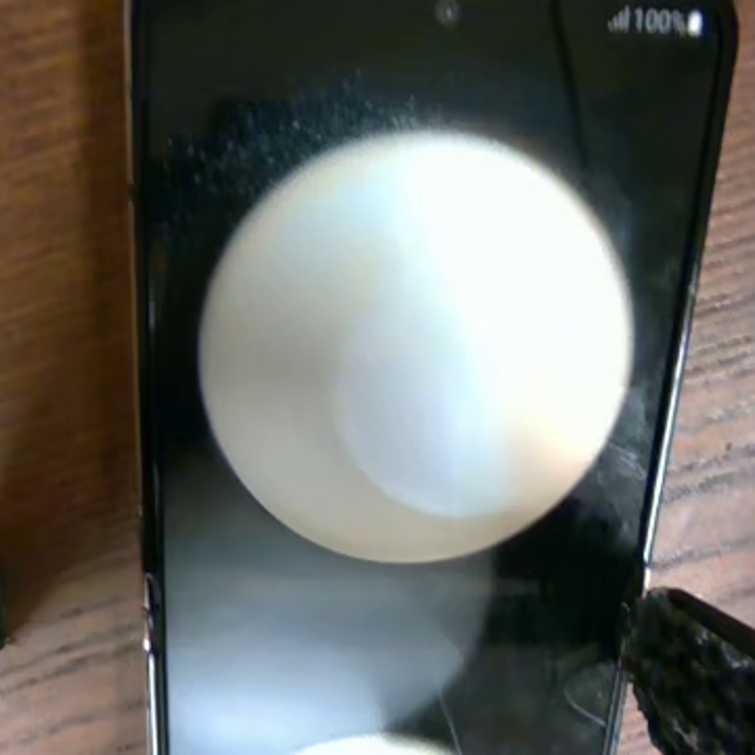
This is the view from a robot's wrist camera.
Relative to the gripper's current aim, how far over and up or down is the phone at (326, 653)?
0.000 meters right and 0.006 meters down.
